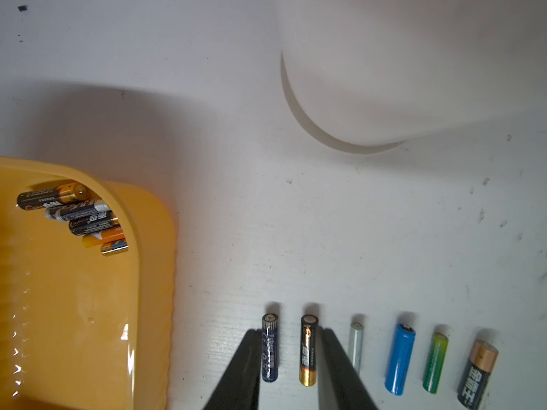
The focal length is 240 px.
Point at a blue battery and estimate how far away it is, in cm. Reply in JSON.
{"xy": [403, 342], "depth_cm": 18.2}
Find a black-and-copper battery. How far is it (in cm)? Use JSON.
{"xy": [478, 369], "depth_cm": 18.2}
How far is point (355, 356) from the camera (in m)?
0.19
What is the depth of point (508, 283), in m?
0.19
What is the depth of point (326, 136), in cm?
18.4
